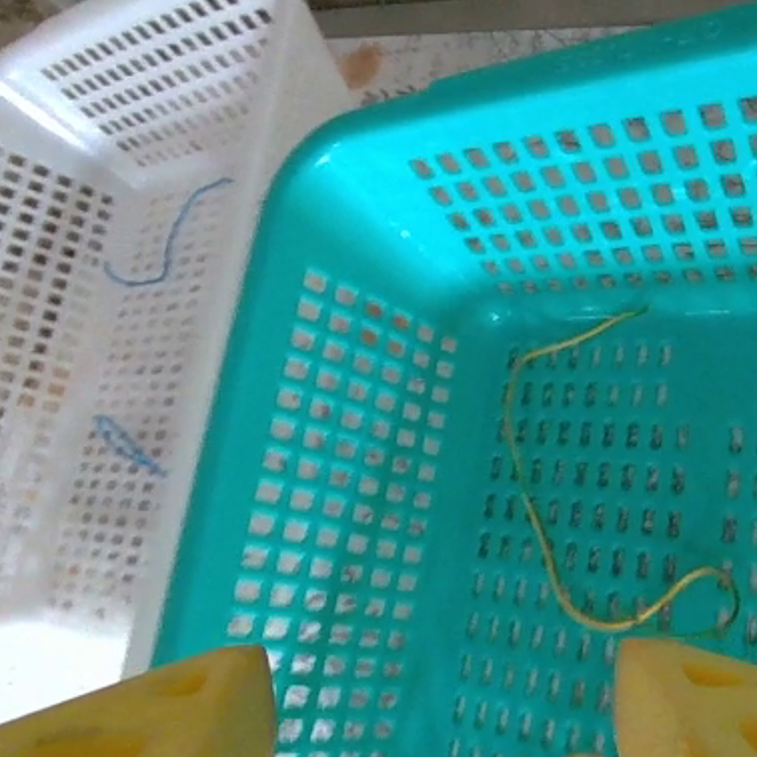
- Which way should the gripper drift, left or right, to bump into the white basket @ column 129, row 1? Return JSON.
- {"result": "left"}
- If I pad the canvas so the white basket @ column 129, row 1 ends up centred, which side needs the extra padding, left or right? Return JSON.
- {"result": "left"}
